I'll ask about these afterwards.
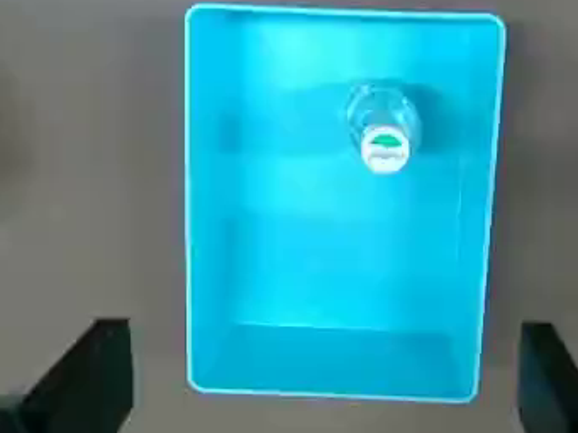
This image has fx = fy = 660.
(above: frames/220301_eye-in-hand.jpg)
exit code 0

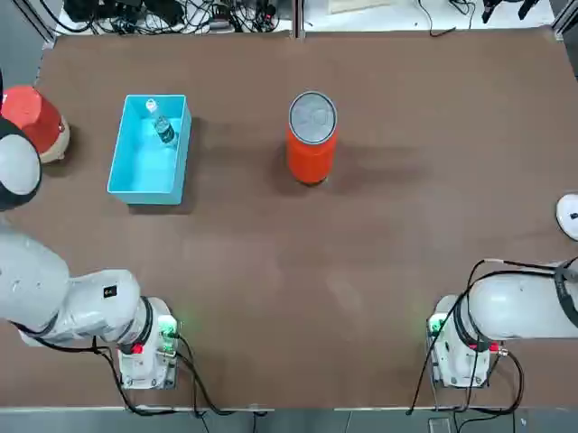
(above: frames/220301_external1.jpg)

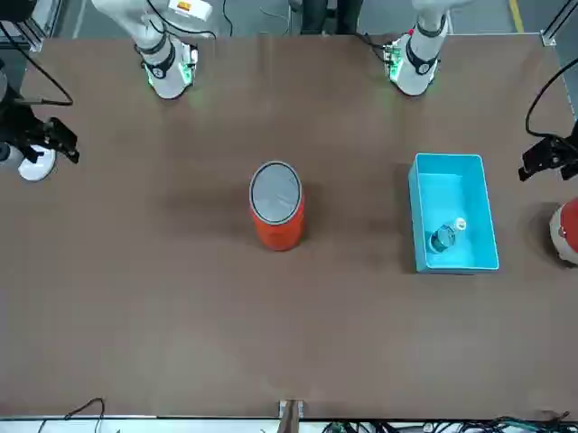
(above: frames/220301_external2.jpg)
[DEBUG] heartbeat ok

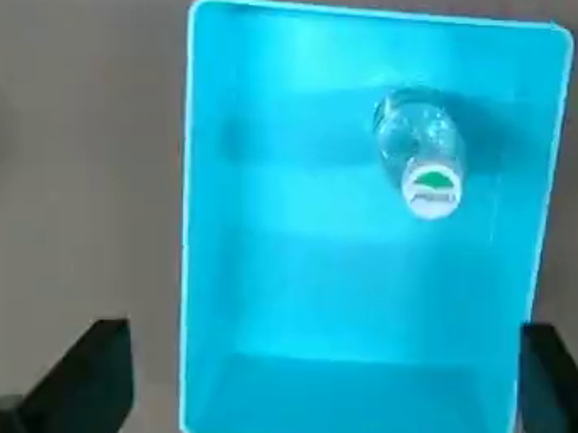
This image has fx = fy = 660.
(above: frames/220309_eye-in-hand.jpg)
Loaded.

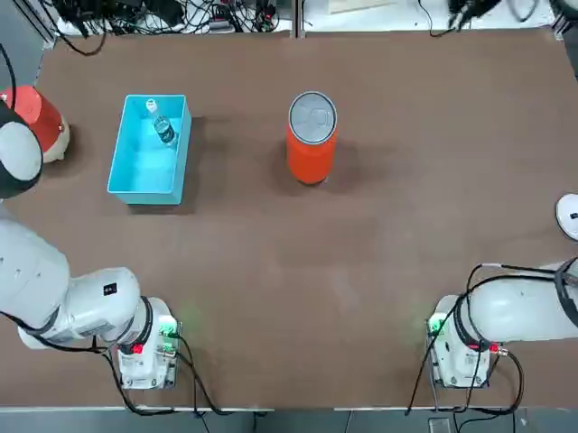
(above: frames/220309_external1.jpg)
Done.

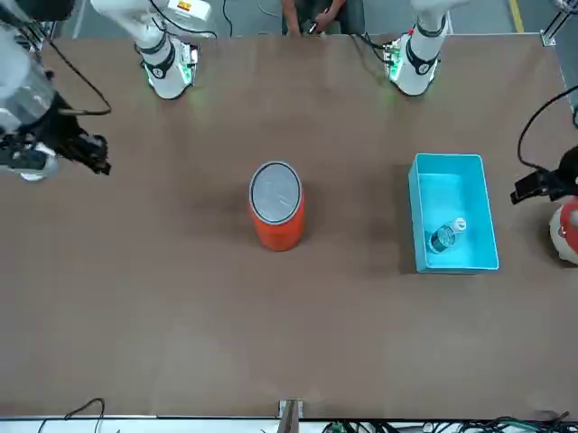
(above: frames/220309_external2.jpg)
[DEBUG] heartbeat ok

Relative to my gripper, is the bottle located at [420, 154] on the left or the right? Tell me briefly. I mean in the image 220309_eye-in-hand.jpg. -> Going by the photo, right.
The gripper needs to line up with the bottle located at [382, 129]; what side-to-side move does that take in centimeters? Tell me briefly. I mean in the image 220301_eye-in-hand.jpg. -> Around 1.5cm to the right.
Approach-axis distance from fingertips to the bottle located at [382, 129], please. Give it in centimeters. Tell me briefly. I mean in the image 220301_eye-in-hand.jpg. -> The bottle located at [382, 129]: 27.9cm.
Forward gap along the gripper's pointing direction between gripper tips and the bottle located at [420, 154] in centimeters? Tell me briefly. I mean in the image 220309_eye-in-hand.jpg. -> Roughly 21.1cm.
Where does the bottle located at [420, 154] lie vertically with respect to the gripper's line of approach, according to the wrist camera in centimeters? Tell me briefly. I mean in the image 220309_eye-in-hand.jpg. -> A correction of 0.4cm up.
